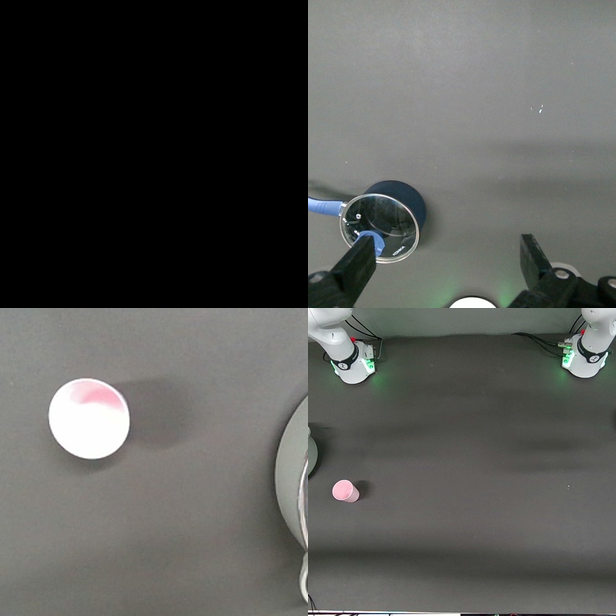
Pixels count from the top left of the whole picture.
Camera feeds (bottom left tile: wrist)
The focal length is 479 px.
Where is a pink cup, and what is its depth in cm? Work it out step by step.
Position in the image: (87, 417)
Edges: (48, 419), (129, 419)
Span in pixels = 129 - 48 = 81 px
Physical span: about 8.6 cm
Distance from the camera = focal length * physical span / span in pixels = 479 * 8.6 / 81 = 50.9 cm
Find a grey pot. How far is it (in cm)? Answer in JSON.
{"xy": [294, 493], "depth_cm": 46.6}
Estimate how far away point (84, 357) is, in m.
0.52
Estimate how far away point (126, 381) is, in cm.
52.9
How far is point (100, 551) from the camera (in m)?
0.59
